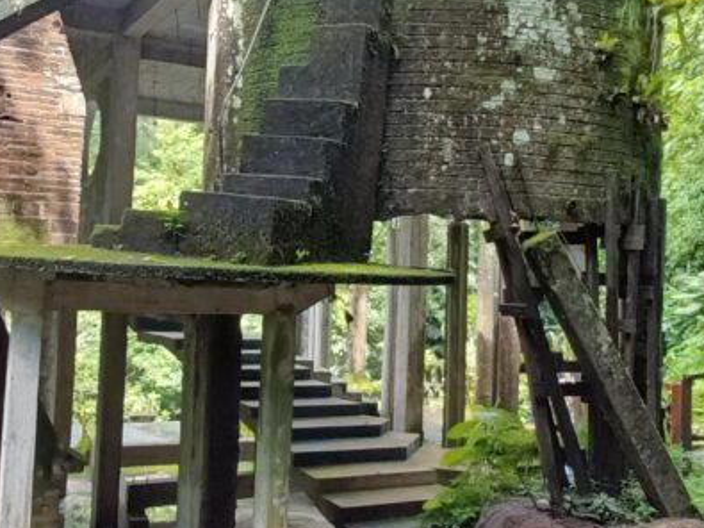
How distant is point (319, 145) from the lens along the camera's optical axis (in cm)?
392

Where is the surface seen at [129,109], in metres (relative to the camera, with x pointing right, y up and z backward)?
(-2.16, 1.48, -7.57)

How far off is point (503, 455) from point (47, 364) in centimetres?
343

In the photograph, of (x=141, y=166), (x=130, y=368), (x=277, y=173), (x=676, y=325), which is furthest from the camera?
(x=141, y=166)

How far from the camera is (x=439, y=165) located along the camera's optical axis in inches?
190

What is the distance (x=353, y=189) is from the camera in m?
4.53

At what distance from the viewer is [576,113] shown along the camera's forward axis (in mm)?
5080

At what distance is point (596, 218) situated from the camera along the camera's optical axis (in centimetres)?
517

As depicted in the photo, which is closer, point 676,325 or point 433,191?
point 433,191

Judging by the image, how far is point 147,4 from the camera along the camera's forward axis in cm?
711

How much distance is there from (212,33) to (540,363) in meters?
2.93

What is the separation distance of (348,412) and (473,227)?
394 centimetres

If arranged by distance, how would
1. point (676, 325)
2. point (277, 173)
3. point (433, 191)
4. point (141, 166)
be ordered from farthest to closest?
point (141, 166), point (676, 325), point (433, 191), point (277, 173)

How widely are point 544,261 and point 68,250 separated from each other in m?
2.55

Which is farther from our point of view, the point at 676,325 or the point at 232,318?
the point at 676,325

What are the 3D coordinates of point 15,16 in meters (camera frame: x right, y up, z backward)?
(-1.68, 1.23, -3.83)

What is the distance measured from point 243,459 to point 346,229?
4.95 meters

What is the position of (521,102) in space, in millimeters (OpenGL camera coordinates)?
(986, 968, -4953)

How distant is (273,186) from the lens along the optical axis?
3801mm

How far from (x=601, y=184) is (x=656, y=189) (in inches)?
29.4

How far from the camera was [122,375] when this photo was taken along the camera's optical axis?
624 centimetres

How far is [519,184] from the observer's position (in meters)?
4.93

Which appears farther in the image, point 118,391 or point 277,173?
point 118,391
